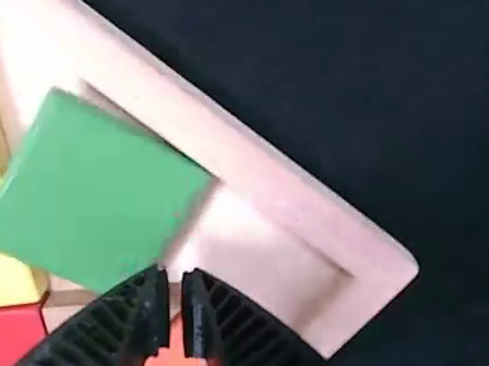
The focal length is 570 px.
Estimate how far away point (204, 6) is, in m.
0.11
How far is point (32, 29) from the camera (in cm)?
11.4
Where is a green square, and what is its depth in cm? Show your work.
Location: (95, 197)
Opposite edges: (10, 162), (169, 239)
Span in pixels = √((169 - 10)² + (239 - 162)²) = 177 px
Real span ≈ 3.8 cm
Distance = focal length × real span / span in pixels = 570 × 3.8 / 177 = 12.2 cm
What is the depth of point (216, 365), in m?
0.10
